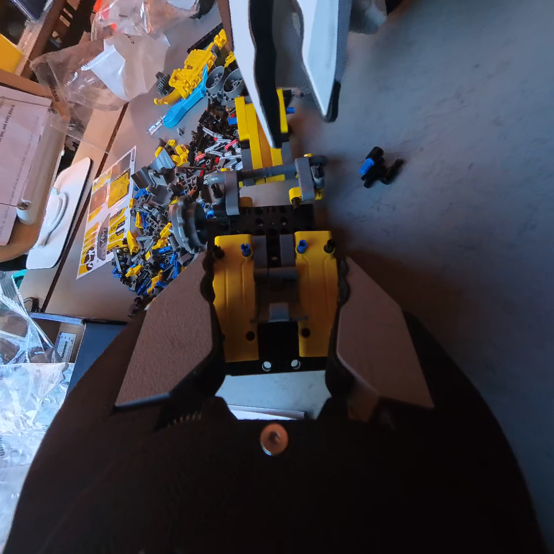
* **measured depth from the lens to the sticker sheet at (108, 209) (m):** 0.36
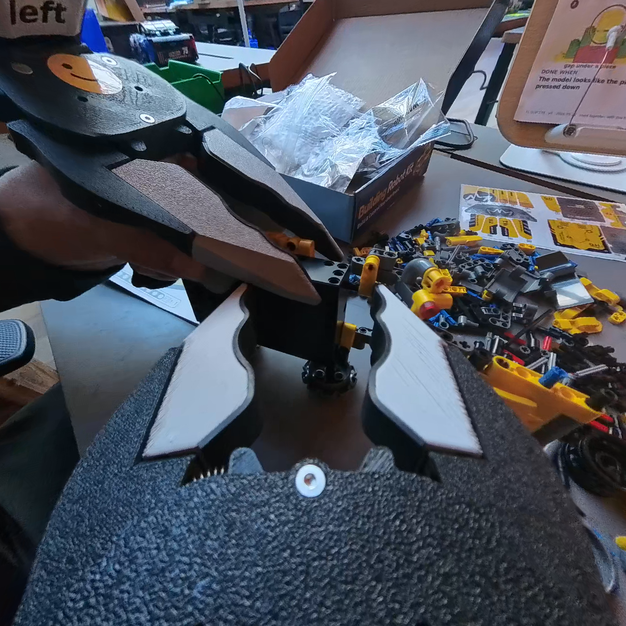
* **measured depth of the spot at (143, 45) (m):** 0.65
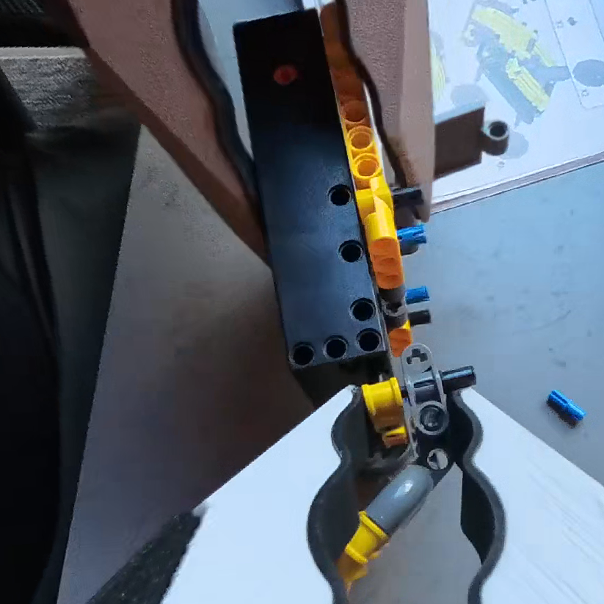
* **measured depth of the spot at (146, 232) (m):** 0.29
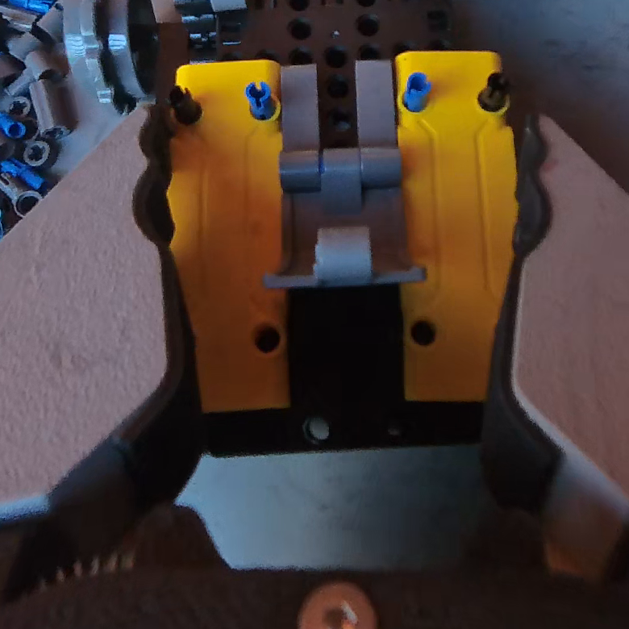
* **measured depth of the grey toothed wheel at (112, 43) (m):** 0.14
